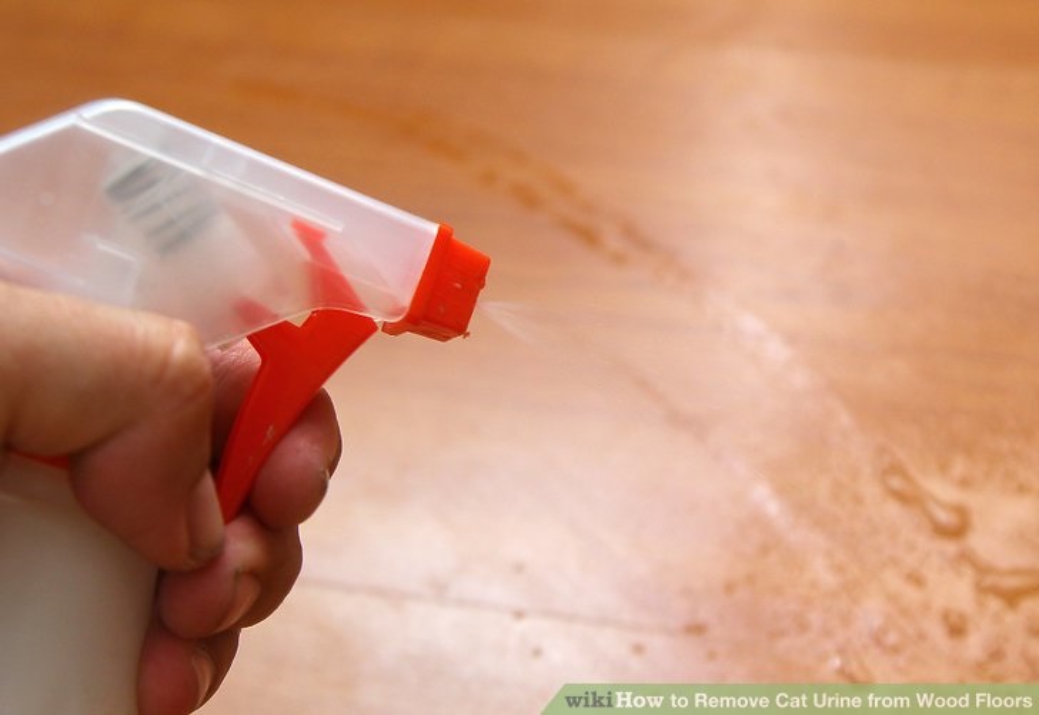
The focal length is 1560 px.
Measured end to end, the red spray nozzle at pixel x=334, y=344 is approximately 3in.
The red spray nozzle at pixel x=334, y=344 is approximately 1in in width.
